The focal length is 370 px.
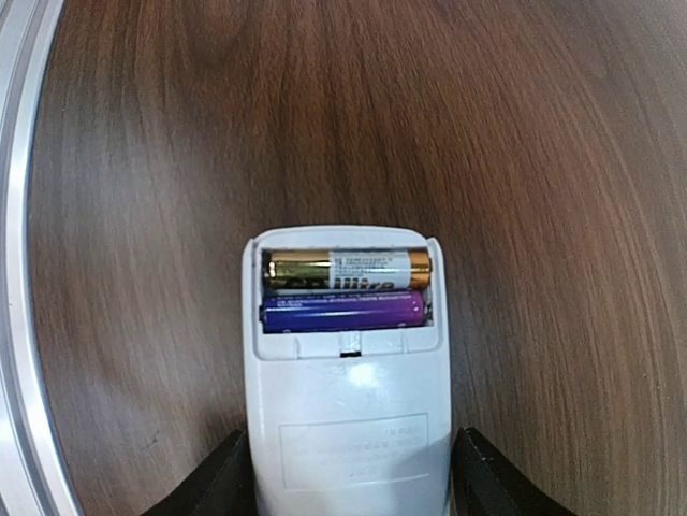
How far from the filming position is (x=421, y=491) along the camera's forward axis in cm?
7.9

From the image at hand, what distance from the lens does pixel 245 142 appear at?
0.110m

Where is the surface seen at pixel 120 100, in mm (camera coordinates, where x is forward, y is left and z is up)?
(106, 83, 56)

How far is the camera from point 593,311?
0.121 metres

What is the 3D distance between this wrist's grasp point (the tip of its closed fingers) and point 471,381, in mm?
44

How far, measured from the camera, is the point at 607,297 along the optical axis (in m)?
0.123

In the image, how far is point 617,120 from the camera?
0.472 feet

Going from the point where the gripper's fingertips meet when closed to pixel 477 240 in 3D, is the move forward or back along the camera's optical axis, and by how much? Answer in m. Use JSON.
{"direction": "forward", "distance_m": 0.025}

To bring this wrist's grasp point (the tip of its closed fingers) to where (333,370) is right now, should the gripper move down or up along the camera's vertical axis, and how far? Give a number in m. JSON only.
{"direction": "up", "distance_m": 0.028}

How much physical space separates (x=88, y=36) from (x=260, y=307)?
14.2 cm

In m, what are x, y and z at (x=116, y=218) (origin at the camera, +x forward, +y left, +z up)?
(0.099, 0.074, 0.012)

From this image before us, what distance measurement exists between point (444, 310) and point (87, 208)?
114 mm

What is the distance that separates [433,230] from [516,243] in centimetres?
3.3

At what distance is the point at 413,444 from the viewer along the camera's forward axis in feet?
0.267

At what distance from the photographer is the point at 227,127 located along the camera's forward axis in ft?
0.361

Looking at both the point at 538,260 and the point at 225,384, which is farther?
the point at 538,260

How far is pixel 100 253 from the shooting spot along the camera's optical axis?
9.7 cm

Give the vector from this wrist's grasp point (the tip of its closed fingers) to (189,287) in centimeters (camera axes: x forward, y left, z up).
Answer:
(0.8, 4.8, 4.5)

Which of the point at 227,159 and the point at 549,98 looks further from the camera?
the point at 549,98

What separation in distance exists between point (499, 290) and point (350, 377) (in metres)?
0.063

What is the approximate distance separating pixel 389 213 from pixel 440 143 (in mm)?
34

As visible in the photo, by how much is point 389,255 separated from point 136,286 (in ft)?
0.246

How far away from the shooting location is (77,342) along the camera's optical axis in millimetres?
90

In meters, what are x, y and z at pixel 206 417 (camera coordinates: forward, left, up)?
(0.094, 0.042, -0.047)

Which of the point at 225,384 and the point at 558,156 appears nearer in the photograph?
the point at 225,384
